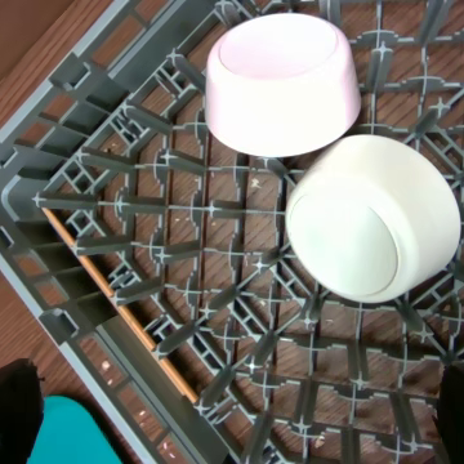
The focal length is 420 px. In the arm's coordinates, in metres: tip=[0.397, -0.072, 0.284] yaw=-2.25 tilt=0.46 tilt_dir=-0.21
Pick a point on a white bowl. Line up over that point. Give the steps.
White bowl: pixel (373, 213)
Where the gripper would land: (304, 271)
Gap right in the picture: about 0.044 m
Gap up in the picture: about 0.042 m
Picture right, in the arm's axes = (cos(yaw), sin(yaw)) = (cos(-2.25), sin(-2.25)) = (-0.628, -0.778)
Picture up, in the arm's axes = (-sin(yaw), cos(yaw)) = (0.778, -0.628)
Move = gap right * picture right + gap up * picture up = 0.044 * (-0.628, -0.778) + 0.042 * (0.778, -0.628) = (0.005, -0.061) m
New position = tip + move = (0.397, -0.072) + (0.005, -0.061) = (0.402, -0.133) m
Length of the move = sqrt(0.005^2 + (-0.061)^2) = 0.061 m
Lined up before moving (within 0.02 m)? 0.061 >= 0.02, so no
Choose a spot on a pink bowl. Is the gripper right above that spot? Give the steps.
Pink bowl: pixel (284, 90)
Where the gripper would land: (304, 271)
Gap right in the picture: about -0.011 m
Gap up in the picture: about 0.118 m
Picture right, in the arm's axes = (cos(yaw), sin(yaw)) = (cos(-2.25), sin(-2.25)) = (-0.628, -0.778)
Picture up, in the arm's axes = (-sin(yaw), cos(yaw)) = (0.778, -0.628)
Move = gap right * picture right + gap up * picture up = -0.011 * (-0.628, -0.778) + 0.118 * (0.778, -0.628) = (0.099, -0.066) m
New position = tip + move = (0.397, -0.072) + (0.099, -0.066) = (0.496, -0.138) m
Length of the move = sqrt(0.099^2 + (-0.066)^2) = 0.119 m
Lined up (within 0.02 m)? 0.119 >= 0.02, so no
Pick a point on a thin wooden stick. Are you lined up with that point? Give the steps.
Thin wooden stick: pixel (192, 395)
Where the gripper would land: (304, 271)
Gap right in the picture: about -0.104 m
Gap up in the picture: about -0.125 m
Picture right, in the arm's axes = (cos(yaw), sin(yaw)) = (cos(-2.25), sin(-2.25)) = (-0.628, -0.778)
Picture up, in the arm's axes = (-sin(yaw), cos(yaw)) = (0.778, -0.628)
Move = gap right * picture right + gap up * picture up = -0.104 * (-0.628, -0.778) + (-0.125) * (0.778, -0.628) = (-0.032, 0.159) m
New position = tip + move = (0.397, -0.072) + (-0.032, 0.159) = (0.365, 0.087) m
Length of the move = sqrt((-0.032)^2 + 0.159^2) = 0.162 m
Lined up (within 0.02 m)? 0.162 >= 0.02, so no
